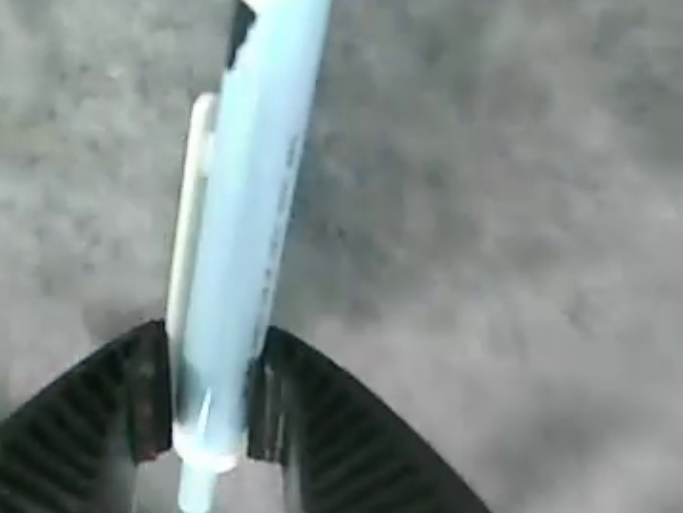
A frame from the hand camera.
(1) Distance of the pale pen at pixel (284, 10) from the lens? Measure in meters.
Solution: I'd estimate 0.098 m.
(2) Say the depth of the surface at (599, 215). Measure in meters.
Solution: About 0.130 m.
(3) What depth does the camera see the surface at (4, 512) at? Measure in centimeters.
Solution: Its depth is about 9.0 cm.
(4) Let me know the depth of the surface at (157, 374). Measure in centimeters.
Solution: 11.9 cm or so.
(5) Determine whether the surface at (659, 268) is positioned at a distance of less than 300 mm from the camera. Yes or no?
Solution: Yes
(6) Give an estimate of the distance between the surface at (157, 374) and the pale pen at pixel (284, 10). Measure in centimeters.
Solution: They're about 5.3 cm apart.
